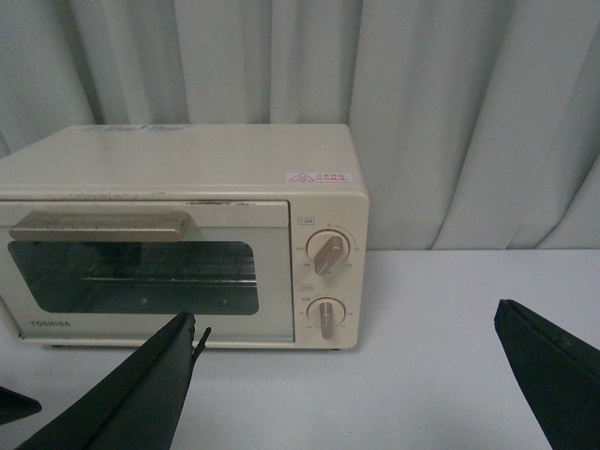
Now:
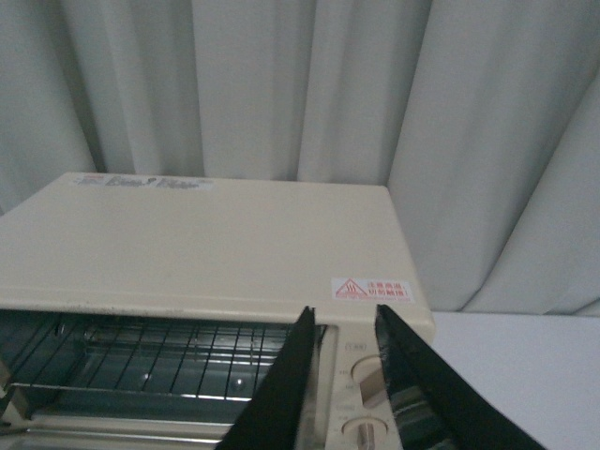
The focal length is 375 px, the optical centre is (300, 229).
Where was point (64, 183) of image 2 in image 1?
[69, 132]
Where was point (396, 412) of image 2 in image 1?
on the gripper
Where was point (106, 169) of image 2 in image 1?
[105, 125]
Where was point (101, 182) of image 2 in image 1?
[100, 129]
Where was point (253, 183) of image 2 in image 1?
[231, 126]
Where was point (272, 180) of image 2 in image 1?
[247, 123]
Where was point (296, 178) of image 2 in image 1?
[269, 121]
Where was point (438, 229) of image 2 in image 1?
[397, 164]
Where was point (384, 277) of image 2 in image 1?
[331, 171]
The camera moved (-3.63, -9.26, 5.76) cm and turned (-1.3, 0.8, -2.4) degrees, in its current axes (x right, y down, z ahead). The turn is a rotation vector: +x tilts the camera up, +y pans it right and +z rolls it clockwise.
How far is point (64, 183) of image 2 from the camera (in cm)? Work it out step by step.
Same point in image 1: (69, 132)
Lens distortion: small
Corrected for the turn = (69, 132) rotated by (1.3, -0.8, 2.4) degrees = (65, 112)
Disparity in y = 112 − 183 = -71 px
Pixels from centre = 112 − 229 = -117 px
Depth = (focal length × move down − pixels from centre × move ahead) ÷ disparity = (375 × (-9.26) − (-117) × 5.76) ÷ (-71) = (-3472.5 − (-673.92)) ÷ (-71) = -2798.58 ÷ (-71) = 39.4 cm
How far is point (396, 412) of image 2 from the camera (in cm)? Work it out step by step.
Same point in image 1: it moves with the camera, so can't triangulate
Depth by eye ≈ 8.6 cm
